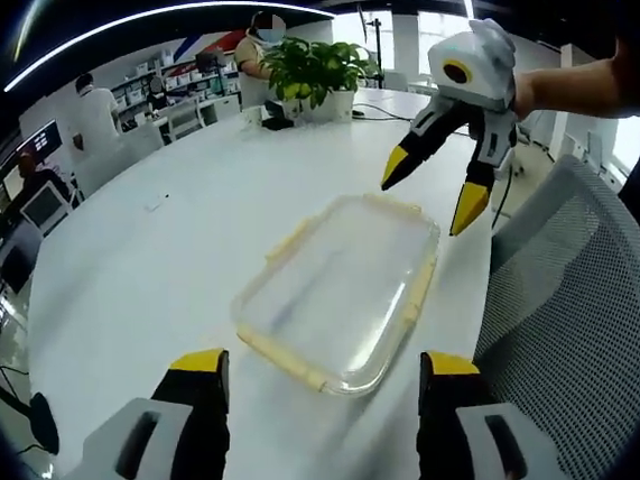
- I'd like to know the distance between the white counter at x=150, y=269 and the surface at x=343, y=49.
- Just about 75.3 cm.
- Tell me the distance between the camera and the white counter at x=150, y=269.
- It's roughly 27.6 cm from the lens.
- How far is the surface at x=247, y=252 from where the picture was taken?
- 28.7 cm, roughly.
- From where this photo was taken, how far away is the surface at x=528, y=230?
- About 21.3 cm from the camera.
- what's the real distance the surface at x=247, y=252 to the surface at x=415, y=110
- About 100.8 cm.
